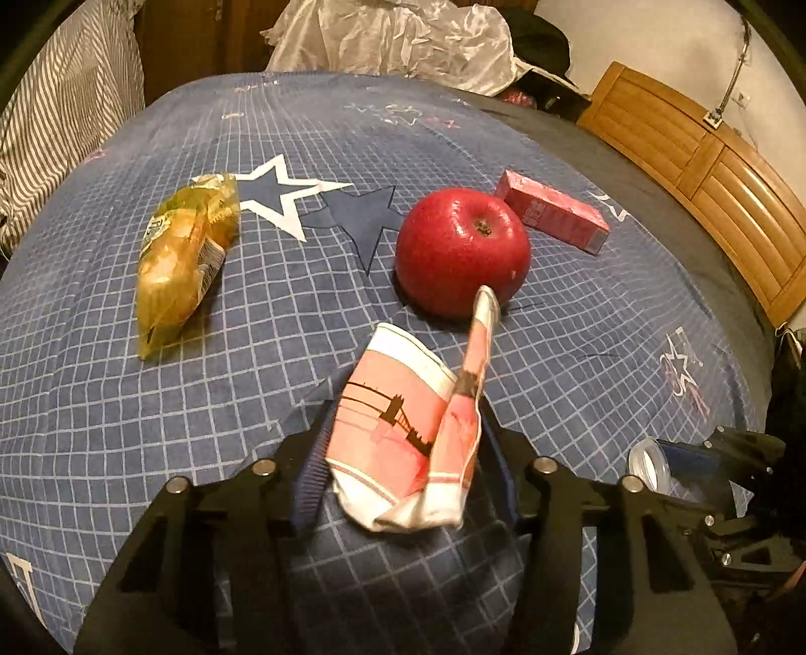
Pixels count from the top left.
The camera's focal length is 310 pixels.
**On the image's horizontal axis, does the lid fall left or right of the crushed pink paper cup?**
Right.

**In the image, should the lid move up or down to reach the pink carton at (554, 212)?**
Up.

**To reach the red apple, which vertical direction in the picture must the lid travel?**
Up.

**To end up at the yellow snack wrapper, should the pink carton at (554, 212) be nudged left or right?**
Left.

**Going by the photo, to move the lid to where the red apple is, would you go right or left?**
Left.

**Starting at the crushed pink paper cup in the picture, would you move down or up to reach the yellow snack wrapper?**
Up.

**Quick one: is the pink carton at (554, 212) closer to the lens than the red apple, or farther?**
Farther.

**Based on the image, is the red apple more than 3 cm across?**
Yes.

